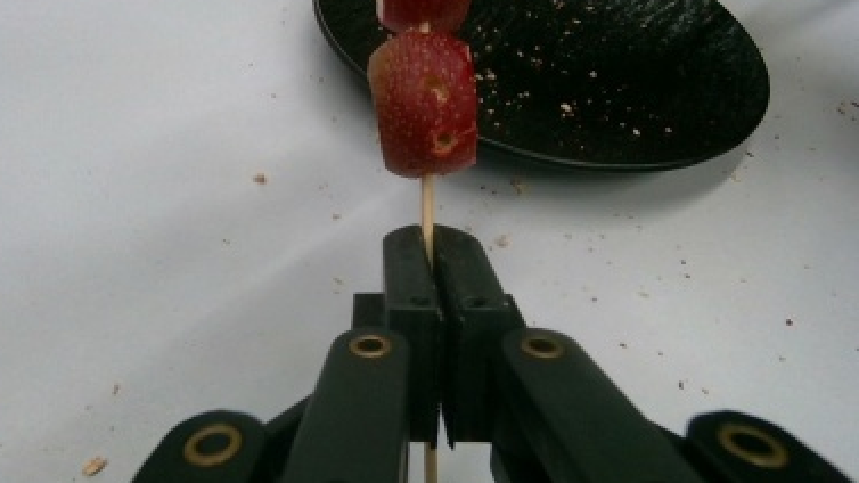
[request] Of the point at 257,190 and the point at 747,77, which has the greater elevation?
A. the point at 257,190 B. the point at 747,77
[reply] B. the point at 747,77
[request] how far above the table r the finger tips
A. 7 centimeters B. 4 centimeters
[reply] B. 4 centimeters
